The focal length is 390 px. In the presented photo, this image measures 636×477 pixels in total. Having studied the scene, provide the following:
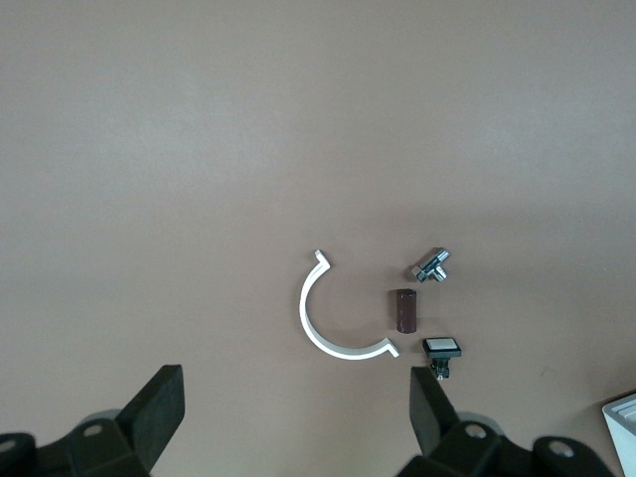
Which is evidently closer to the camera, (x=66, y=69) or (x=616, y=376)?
(x=66, y=69)

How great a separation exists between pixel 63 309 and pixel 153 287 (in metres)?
0.146

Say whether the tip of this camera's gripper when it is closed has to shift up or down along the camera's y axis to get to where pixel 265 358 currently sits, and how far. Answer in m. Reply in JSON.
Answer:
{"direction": "down", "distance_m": 0.119}

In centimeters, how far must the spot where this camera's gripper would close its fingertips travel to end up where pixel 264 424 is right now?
52.1

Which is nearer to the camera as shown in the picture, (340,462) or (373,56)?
(373,56)

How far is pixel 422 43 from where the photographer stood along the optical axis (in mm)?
522

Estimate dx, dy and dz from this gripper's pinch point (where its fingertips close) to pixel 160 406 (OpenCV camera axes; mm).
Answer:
(-44, -7, -35)

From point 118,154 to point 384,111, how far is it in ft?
1.249

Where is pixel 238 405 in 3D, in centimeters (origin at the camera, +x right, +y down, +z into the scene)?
(-13.4, 26.2, 61.6)

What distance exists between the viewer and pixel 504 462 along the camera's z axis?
98mm

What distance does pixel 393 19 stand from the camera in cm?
51.7

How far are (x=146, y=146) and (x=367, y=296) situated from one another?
387 mm

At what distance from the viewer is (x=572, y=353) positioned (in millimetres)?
607

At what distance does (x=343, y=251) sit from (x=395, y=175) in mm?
134

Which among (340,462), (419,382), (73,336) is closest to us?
(419,382)

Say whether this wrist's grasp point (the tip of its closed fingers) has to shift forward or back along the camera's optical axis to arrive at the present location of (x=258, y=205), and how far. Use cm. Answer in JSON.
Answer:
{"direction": "forward", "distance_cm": 39.5}

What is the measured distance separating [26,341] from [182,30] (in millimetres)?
523

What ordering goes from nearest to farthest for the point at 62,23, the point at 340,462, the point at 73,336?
the point at 62,23 → the point at 73,336 → the point at 340,462

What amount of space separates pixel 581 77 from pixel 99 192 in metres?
0.702

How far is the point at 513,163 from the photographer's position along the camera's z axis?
552 millimetres

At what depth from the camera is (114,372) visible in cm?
60.4

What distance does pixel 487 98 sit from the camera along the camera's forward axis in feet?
1.759

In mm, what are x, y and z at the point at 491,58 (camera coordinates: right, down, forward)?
(235, -255, 527)

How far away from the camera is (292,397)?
2.016ft

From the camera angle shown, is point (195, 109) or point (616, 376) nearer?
point (195, 109)

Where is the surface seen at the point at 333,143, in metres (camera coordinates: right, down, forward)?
(0.017, -0.140, 0.545)

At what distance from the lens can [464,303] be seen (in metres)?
0.589
